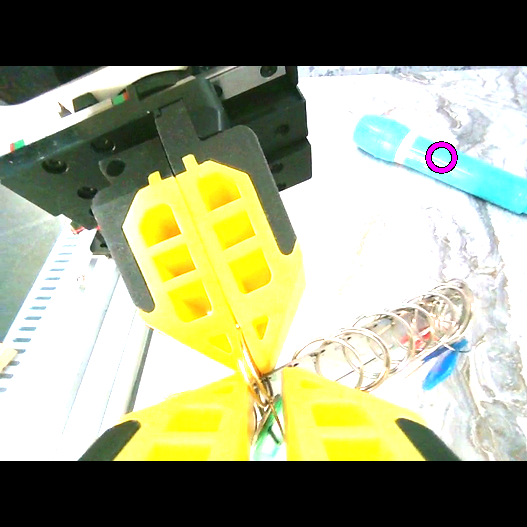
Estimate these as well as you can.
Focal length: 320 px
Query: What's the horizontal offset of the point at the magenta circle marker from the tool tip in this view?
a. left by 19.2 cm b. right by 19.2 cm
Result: b
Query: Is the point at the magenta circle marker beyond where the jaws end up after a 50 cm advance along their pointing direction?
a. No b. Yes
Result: a
